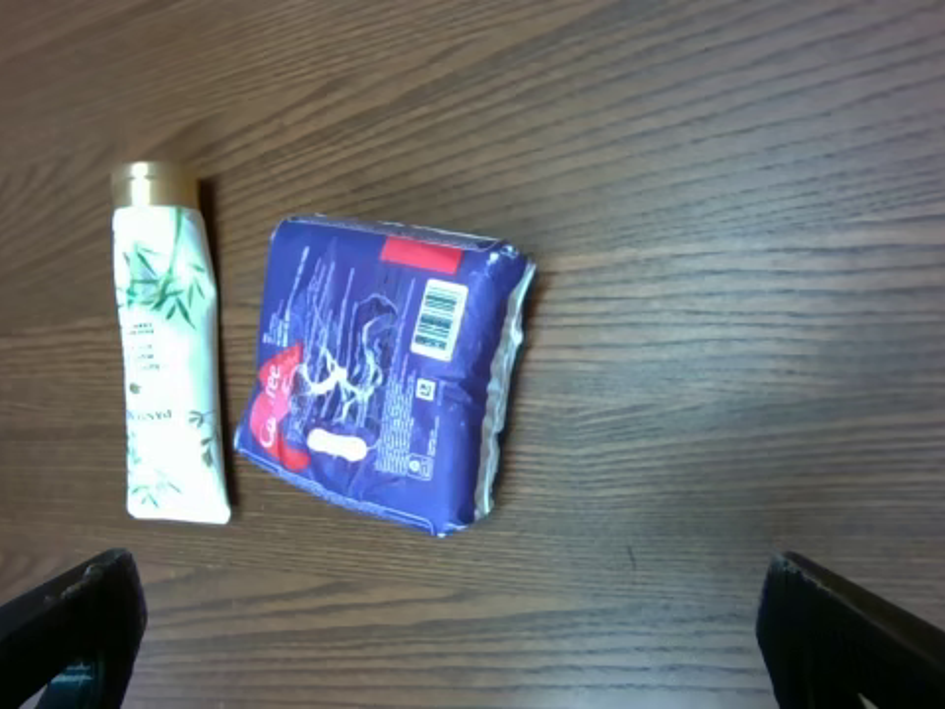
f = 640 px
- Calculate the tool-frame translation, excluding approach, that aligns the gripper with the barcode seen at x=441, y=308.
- left 0.1 inches, down 1.0 inches
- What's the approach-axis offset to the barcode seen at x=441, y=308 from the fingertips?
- 7.3 inches
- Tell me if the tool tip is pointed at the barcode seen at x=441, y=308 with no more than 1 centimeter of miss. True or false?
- false
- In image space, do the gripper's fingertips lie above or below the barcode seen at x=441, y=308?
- below
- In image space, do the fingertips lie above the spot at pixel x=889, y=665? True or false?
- true
